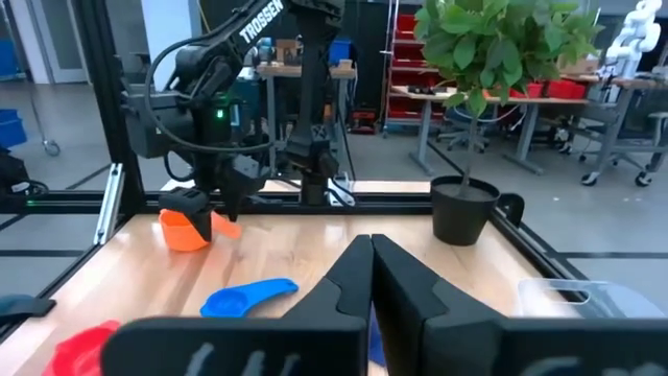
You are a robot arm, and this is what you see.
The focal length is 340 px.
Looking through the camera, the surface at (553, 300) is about forty-two centimetres away.
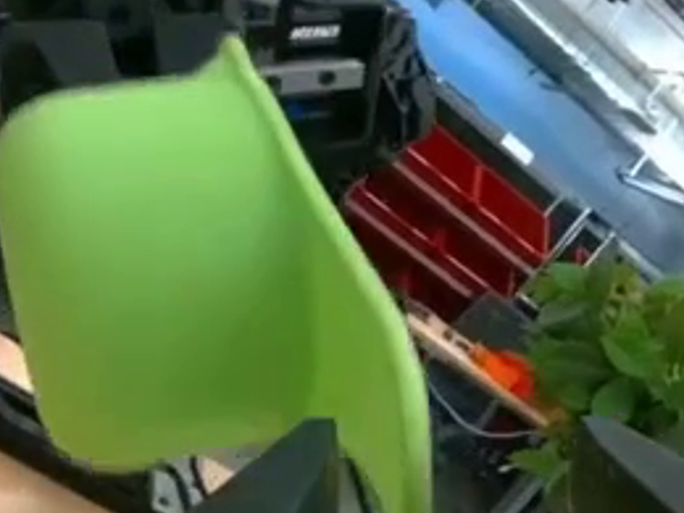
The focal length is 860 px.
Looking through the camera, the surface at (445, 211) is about four hundred fourteen centimetres away.
